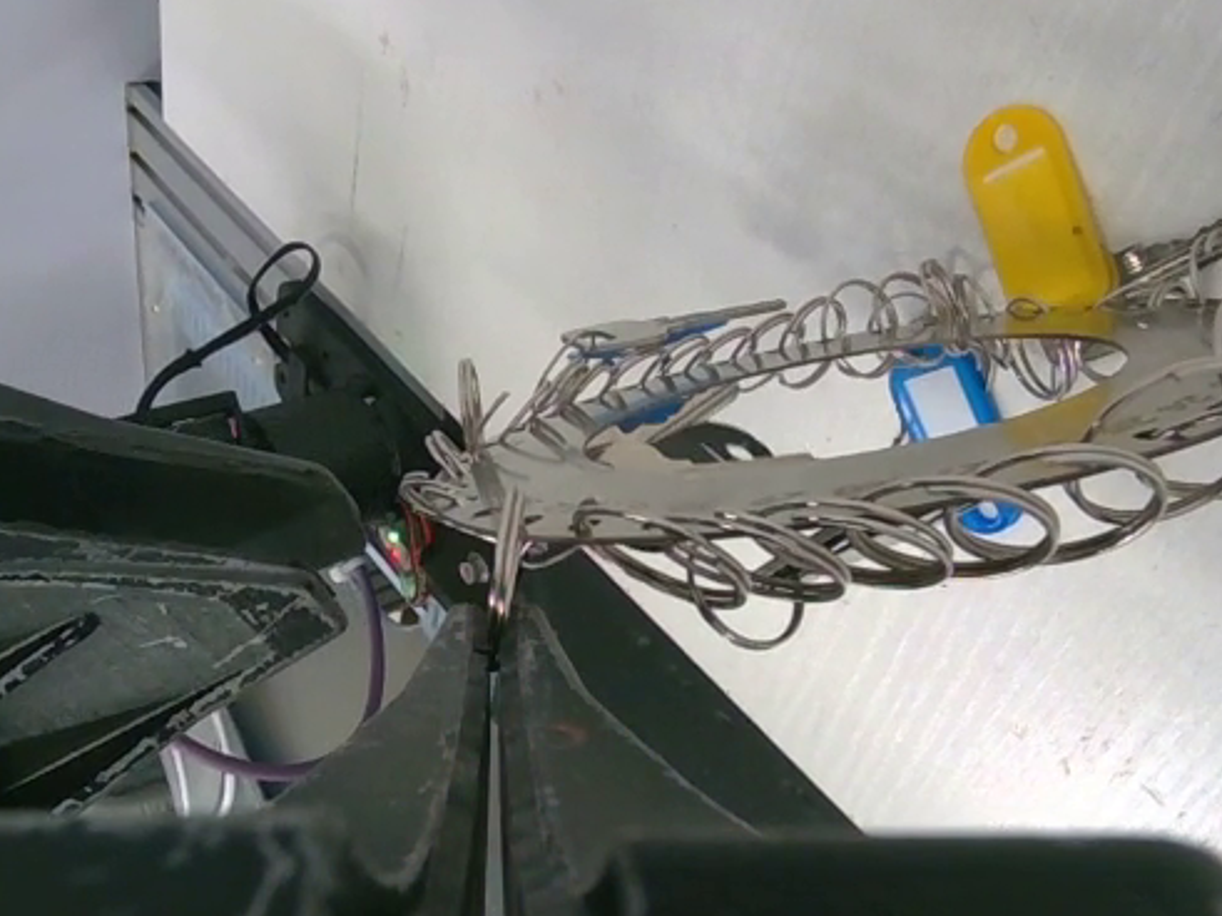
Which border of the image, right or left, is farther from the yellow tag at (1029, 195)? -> Left
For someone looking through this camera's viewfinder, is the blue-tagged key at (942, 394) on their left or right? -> Right
